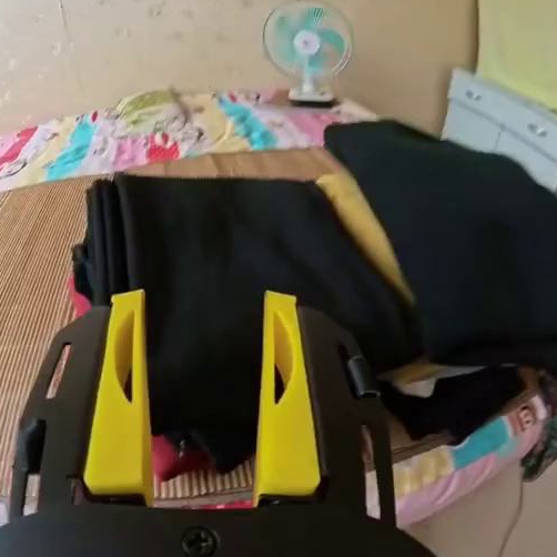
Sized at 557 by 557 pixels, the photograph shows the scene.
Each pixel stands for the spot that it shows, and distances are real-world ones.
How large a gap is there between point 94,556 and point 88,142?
3.945 feet

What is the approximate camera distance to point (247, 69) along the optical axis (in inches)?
50.02

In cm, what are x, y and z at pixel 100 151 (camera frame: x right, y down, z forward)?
(-55.0, -42.8, 84.7)

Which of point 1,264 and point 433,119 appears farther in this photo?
point 433,119

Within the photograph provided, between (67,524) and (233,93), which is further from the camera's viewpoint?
(233,93)

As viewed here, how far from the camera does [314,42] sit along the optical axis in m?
1.04

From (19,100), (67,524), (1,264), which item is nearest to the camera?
(67,524)

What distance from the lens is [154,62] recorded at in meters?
1.13

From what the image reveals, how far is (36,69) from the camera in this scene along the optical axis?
0.94 meters

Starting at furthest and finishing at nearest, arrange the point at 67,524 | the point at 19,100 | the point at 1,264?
1. the point at 19,100
2. the point at 1,264
3. the point at 67,524

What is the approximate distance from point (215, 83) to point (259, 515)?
5.163ft

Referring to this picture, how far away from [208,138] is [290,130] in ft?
0.92

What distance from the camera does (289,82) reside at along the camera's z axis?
53.24 inches

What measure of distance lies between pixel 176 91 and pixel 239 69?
0.30 m

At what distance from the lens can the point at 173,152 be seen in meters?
0.84

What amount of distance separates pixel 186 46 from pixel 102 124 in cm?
52.8

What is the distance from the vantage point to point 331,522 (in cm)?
4.7

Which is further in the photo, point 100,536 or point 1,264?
point 1,264

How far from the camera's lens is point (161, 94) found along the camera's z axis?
1.10 metres

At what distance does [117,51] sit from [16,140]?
0.61 metres

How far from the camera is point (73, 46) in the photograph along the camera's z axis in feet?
3.10

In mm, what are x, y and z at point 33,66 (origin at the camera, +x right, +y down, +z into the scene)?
(-1015, -1015, 922)

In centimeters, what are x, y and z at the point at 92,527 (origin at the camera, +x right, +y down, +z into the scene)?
(-3.0, 4.4, 3.6)
